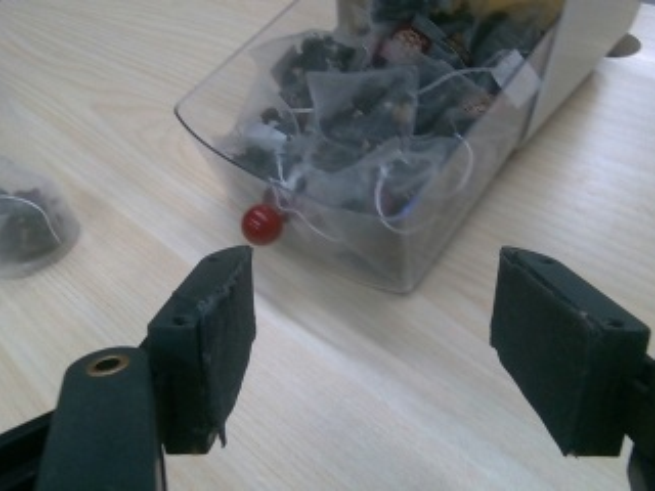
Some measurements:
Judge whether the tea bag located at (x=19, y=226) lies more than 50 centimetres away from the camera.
no
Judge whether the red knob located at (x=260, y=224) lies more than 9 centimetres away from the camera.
yes
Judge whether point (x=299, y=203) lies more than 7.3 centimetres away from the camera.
yes
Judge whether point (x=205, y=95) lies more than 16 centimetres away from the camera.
yes
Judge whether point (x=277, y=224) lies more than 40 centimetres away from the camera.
no
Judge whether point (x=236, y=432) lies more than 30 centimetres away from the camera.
no
